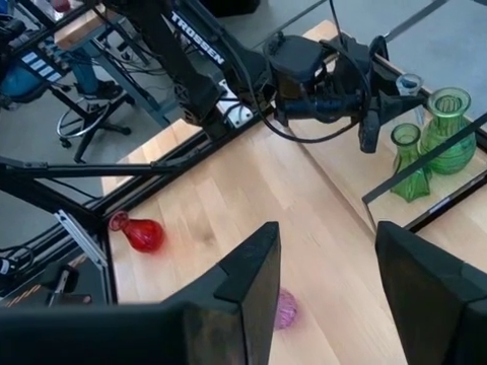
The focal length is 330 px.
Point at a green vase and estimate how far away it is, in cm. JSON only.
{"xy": [449, 100], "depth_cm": 41.6}
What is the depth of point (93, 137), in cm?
262.5
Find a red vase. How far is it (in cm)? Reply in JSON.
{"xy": [143, 231], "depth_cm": 65.4}
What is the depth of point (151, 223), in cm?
67.6
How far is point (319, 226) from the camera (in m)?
0.583
